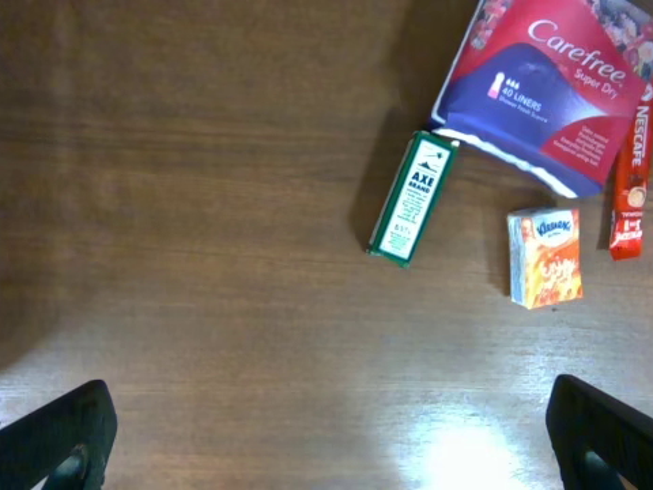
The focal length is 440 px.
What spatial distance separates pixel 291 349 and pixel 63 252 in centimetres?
17.8

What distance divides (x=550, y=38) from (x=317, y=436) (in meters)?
0.34

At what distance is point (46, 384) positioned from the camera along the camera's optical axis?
32.1 centimetres

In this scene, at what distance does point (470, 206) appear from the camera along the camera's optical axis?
0.35 metres

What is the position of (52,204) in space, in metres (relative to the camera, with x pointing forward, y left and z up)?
(0.304, 0.188, 0.027)

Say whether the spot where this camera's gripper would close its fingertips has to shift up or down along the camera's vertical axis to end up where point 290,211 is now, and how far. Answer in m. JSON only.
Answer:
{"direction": "up", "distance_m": 0.059}

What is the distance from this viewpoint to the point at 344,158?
33.0cm

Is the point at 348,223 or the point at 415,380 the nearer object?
the point at 348,223

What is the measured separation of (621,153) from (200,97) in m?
0.33

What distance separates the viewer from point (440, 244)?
1.154 ft

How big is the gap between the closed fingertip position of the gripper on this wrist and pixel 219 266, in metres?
0.25

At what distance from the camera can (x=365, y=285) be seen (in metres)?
0.35

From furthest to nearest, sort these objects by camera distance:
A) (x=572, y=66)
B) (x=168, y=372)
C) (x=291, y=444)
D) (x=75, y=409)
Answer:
(x=291, y=444)
(x=168, y=372)
(x=572, y=66)
(x=75, y=409)

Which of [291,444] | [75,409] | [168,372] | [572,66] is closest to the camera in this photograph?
[75,409]

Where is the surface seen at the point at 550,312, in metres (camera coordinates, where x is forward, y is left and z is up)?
(0.378, -0.194, -0.058)

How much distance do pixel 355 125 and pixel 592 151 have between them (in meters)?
0.17

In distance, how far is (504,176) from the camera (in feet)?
1.15

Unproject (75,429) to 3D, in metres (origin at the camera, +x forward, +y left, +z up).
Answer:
(0.082, 0.047, -0.034)

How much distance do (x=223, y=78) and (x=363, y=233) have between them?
150 millimetres

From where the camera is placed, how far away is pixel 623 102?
29.7 centimetres

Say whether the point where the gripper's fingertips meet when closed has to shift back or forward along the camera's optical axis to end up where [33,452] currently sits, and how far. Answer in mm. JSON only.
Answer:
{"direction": "back", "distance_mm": 24}

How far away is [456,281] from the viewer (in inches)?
14.14

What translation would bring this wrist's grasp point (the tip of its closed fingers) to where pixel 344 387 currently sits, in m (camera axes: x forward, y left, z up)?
(0.263, -0.014, -0.081)

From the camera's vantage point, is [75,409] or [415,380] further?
[415,380]

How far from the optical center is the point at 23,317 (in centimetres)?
31.2

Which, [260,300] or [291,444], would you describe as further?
[291,444]

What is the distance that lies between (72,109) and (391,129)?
0.22m
